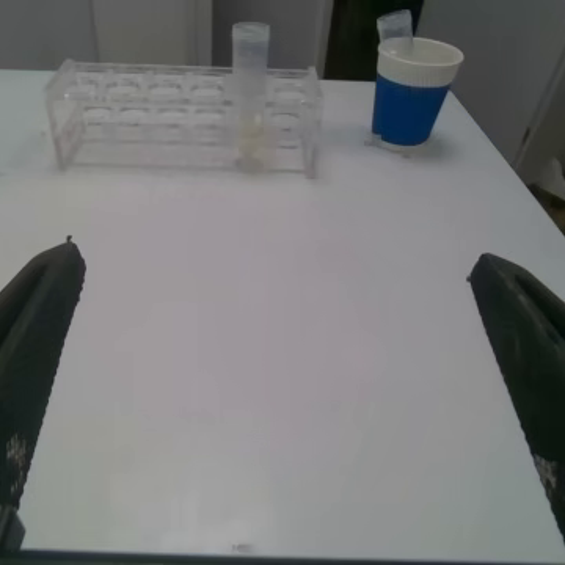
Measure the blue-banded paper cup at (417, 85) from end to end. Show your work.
Real size ~ 10.5 cm
Opposite edges: (412, 145), (422, 37)
Size in pixels = sqrt((422 - 412)**2 + (145 - 37)**2) = 108 px
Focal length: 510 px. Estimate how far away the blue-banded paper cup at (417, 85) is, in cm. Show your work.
Depth = focal length * real size / size in pixels = 510 * 10.5 / 108 = 49.6 cm
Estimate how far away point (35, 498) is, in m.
0.247
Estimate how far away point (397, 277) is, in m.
0.371
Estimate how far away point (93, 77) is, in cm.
47.7
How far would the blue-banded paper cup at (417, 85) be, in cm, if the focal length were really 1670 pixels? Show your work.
Depth = focal length * real size / size in pixels = 1670 * 10.5 / 108 = 162.4 cm
